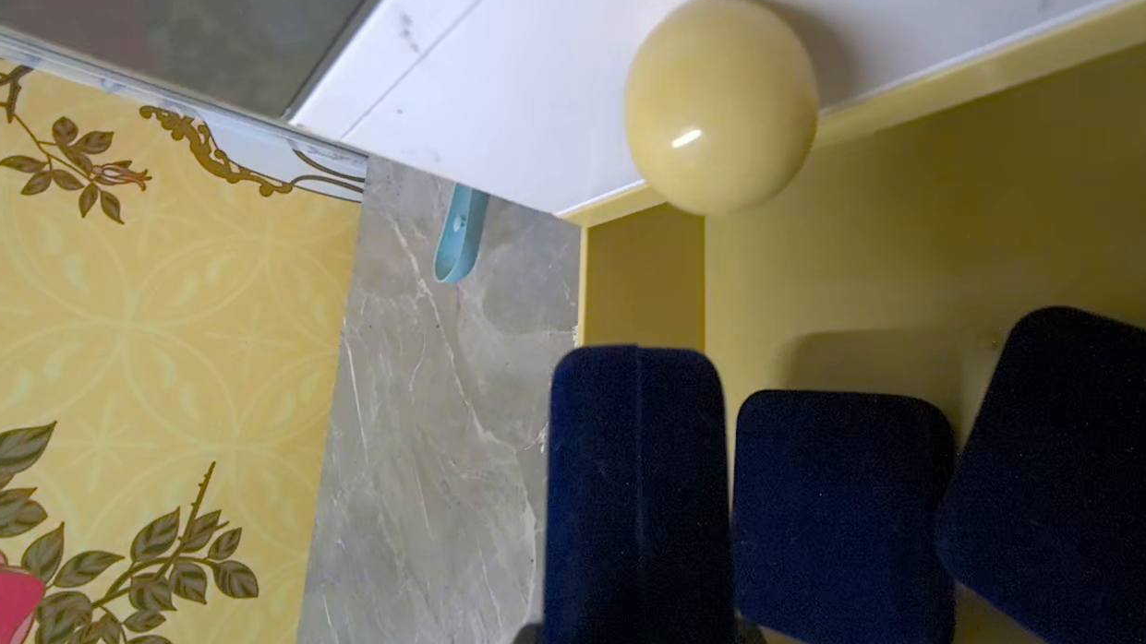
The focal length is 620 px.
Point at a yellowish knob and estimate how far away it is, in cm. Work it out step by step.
Position in the image: (721, 83)
Opposite edges: (625, 105), (816, 105)
Span in pixels = 816 − 625 = 191 px
Physical span ≈ 2.7 cm
Distance = focal length × physical span / span in pixels = 620 × 2.7 / 191 = 8.8 cm
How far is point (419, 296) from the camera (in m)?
0.45
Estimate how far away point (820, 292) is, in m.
0.20
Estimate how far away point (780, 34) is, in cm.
8.4
